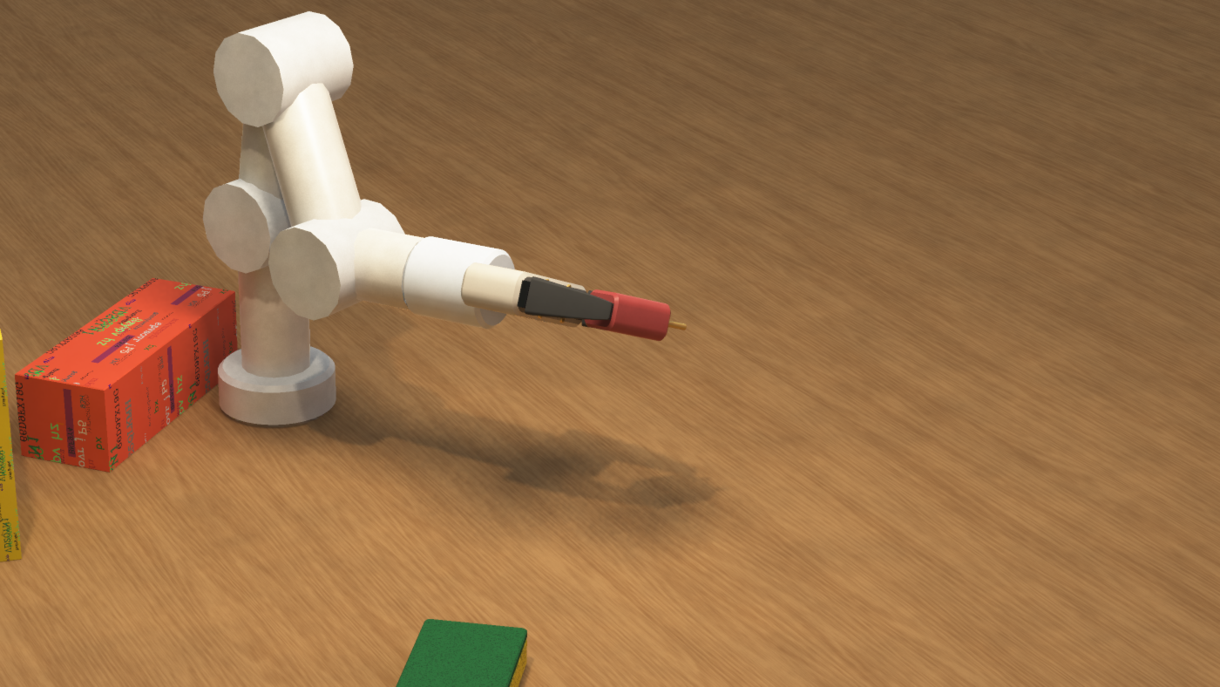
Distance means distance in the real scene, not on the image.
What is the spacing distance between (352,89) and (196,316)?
80.8 centimetres

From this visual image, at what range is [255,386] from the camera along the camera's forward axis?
1.760m

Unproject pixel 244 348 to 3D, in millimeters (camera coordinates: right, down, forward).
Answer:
(-280, 4, 1777)

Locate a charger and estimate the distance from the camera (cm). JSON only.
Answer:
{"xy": [635, 316], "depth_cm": 154.6}

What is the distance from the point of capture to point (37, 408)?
169.6cm

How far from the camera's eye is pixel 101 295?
2004mm

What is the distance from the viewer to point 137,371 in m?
1.712

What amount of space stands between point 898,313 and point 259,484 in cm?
61.5

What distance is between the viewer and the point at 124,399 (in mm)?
1700

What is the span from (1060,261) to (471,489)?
70.7 centimetres

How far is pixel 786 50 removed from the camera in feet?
8.993

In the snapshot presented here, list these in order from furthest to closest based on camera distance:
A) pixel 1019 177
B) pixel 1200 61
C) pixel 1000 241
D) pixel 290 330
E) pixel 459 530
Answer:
pixel 1200 61
pixel 1019 177
pixel 1000 241
pixel 290 330
pixel 459 530

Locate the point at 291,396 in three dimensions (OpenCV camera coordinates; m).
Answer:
(-0.242, 0.040, 1.762)

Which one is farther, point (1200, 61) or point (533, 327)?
point (1200, 61)

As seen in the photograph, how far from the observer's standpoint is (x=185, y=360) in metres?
1.782

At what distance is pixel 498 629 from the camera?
1457 mm

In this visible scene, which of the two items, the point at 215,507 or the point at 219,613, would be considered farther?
the point at 215,507

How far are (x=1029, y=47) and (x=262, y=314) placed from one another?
4.333 feet
